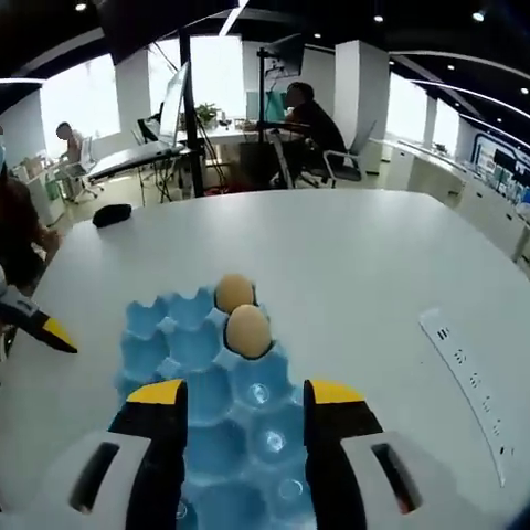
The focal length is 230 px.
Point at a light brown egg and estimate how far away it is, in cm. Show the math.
Location: (248, 339)
Edges: (248, 305), (248, 358)
Span in pixels = 358 − 305 = 53 px
Real span ≈ 4.5 cm
Depth = focal length × real span / span in pixels = 230 × 4.5 / 53 = 19.5 cm
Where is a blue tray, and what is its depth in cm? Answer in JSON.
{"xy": [244, 455], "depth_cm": 12.2}
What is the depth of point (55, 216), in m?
2.401
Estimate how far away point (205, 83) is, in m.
2.970
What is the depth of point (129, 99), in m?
2.968
